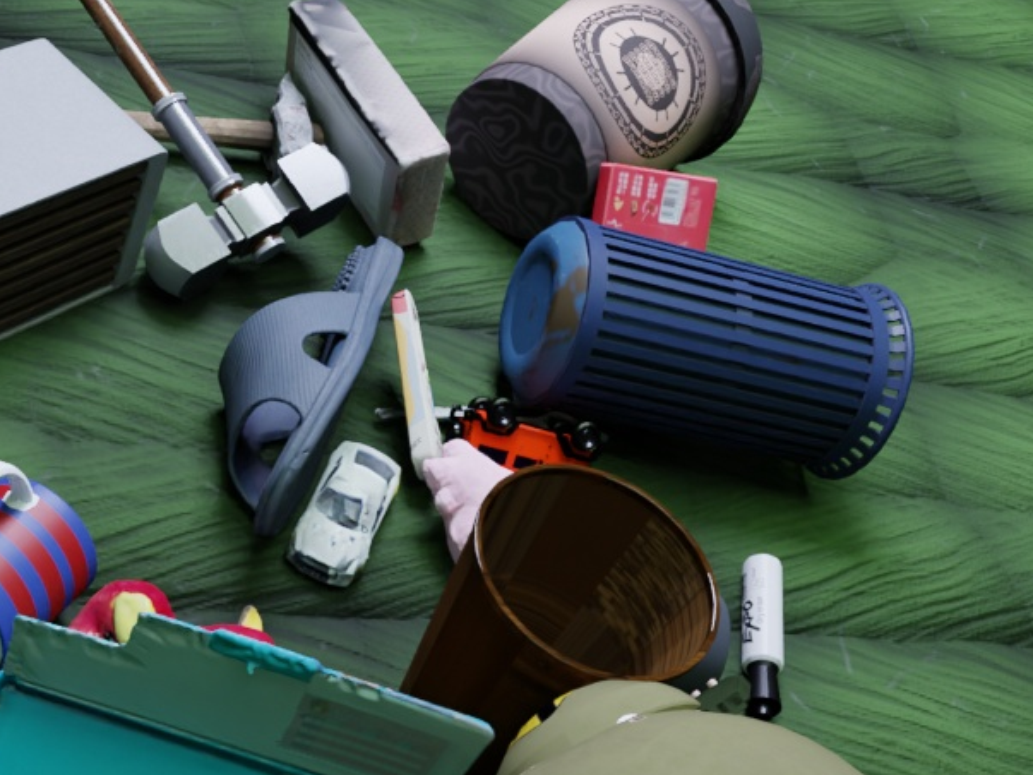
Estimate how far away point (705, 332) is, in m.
0.999
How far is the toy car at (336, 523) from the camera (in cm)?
95.3
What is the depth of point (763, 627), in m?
0.990
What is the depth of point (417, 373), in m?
1.001
